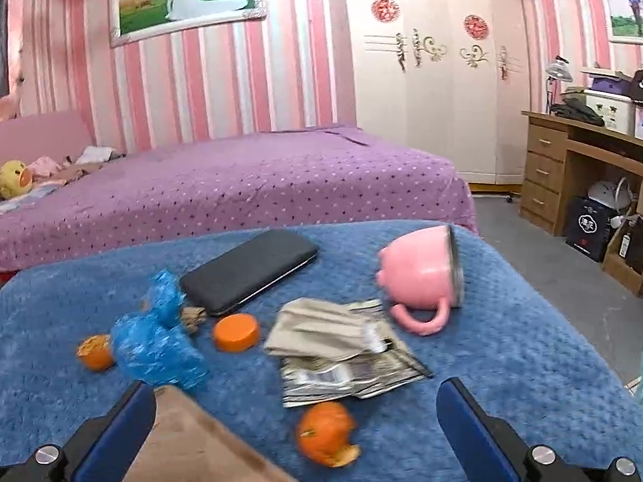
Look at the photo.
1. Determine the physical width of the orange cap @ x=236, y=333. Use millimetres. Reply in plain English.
For the orange cap @ x=236, y=333, the width is 41 millimetres.
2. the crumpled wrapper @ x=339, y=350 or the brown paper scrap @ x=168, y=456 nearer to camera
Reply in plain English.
Comparing how far the crumpled wrapper @ x=339, y=350 and the brown paper scrap @ x=168, y=456 are from the camera, the nearer is the brown paper scrap.
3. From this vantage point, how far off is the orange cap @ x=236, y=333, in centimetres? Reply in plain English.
The depth of the orange cap @ x=236, y=333 is 28.9 centimetres.
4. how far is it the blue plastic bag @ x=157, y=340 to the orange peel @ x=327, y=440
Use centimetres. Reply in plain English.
The Euclidean distance from the blue plastic bag @ x=157, y=340 to the orange peel @ x=327, y=440 measures 13.0 centimetres.
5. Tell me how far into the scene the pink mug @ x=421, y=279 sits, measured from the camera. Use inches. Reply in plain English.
The pink mug @ x=421, y=279 sits 11.1 inches from the camera.
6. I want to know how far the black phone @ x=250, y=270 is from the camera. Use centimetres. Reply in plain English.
The distance between the lens and the black phone @ x=250, y=270 is 36.8 centimetres.
